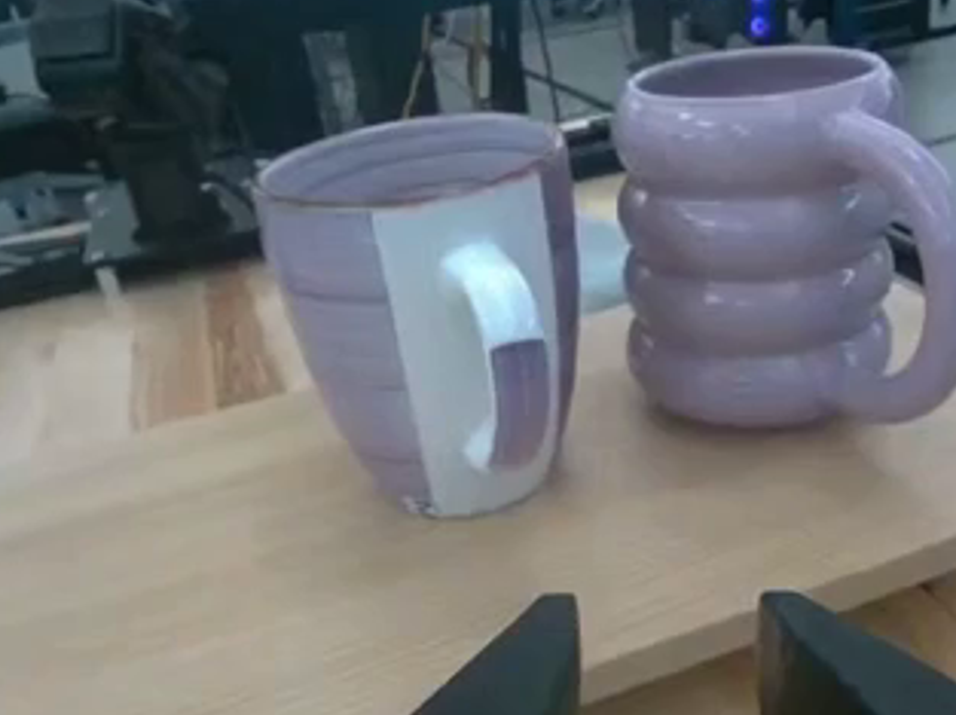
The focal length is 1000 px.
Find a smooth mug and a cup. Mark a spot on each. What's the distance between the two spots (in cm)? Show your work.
Smooth mug: at (774, 163), depth ~ 27.0 cm
Cup: at (416, 212), depth ~ 23.7 cm
Offset in the image plane ~ 9.5 cm
Depth offset = 27.0 - 23.7 = 3.3 cm
Distance = sqrt(offset in the image plane**2 + depth offset**2) = sqrt(9.5**2 + 3.3**2) = 10.1 cm
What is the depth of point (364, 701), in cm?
24.1
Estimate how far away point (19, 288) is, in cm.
64.4
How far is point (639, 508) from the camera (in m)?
0.296
